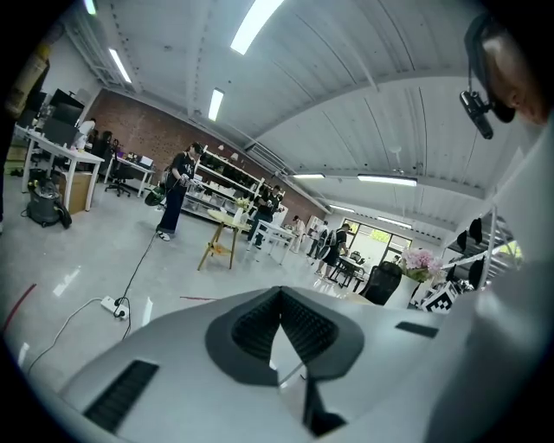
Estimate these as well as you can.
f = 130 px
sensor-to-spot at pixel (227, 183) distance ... 3.86 m
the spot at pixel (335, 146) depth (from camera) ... 2.41 m
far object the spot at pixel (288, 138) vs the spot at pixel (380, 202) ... the spot at pixel (380, 202)
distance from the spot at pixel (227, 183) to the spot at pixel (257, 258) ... 2.54 m
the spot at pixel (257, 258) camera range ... 2.78 m
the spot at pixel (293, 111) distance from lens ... 1.95 m
